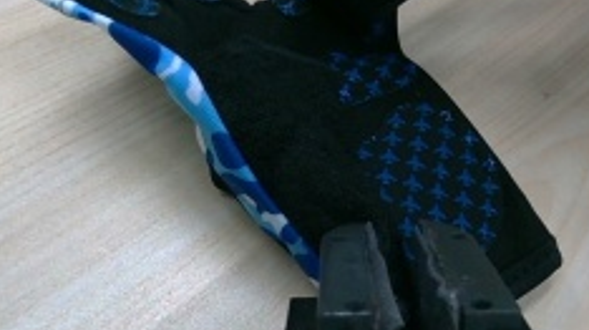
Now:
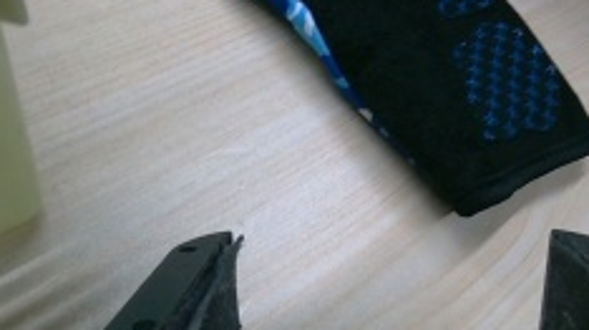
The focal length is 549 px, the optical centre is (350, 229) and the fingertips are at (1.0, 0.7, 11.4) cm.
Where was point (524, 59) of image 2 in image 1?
[454, 153]
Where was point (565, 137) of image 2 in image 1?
[510, 261]
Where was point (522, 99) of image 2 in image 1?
[451, 213]
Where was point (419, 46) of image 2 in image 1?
[323, 140]
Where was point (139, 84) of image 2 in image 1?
out of view
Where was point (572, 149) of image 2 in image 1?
[522, 278]
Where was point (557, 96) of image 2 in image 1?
[498, 201]
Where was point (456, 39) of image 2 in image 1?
[364, 132]
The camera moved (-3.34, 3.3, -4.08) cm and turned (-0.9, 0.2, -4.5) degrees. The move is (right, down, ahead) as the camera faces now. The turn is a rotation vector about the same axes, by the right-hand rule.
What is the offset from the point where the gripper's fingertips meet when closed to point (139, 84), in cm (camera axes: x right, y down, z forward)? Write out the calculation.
Match in image 1: out of view, so can't triangulate
Depth by eye ≈ 14.4 cm
Right of the camera = (x − centre x) × depth / focal length = (139 − 350) × 14.4 / 549 = -5.5 cm
Down from the camera = (y − centre y) × depth / focal length = (84 − 229) × 14.4 / 549 = -3.8 cm
From the fingertips = (right, down, depth) − fingertips = (-5.5, -3.8, 14.4) − (1.0, 0.7, 11.4) = (-6.5, -4.5, 3.0) cm
If I closed now, would that point be between the fingertips? no
